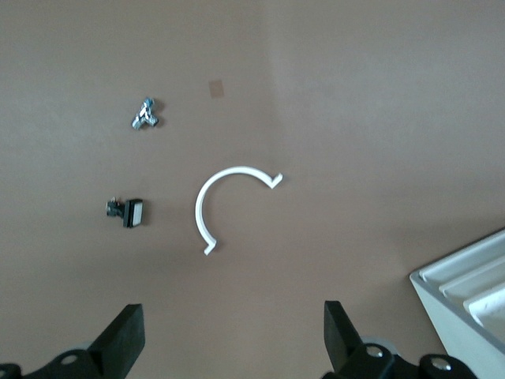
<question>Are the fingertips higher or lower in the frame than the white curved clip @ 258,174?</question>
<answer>In the frame, the fingertips appear lower than the white curved clip @ 258,174.</answer>
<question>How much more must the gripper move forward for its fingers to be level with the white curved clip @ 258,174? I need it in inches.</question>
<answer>15.2 in.</answer>
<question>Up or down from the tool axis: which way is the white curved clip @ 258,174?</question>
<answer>Move up.</answer>
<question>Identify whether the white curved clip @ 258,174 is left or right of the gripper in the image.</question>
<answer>Confirmed: right.</answer>
